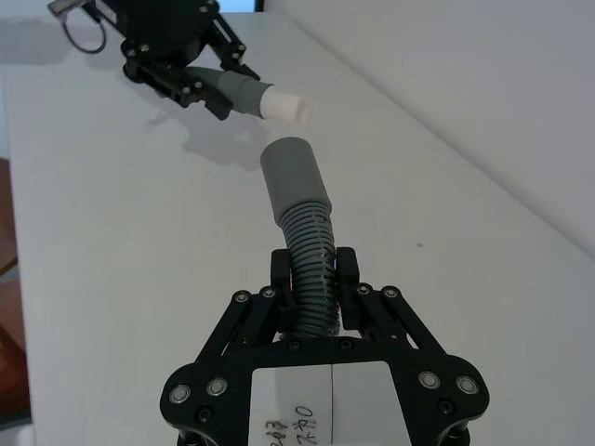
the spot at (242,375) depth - 11.0 centimetres
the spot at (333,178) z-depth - 38.8 centimetres
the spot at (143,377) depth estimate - 24.8 centimetres
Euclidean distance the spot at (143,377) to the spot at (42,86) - 43.6 centimetres
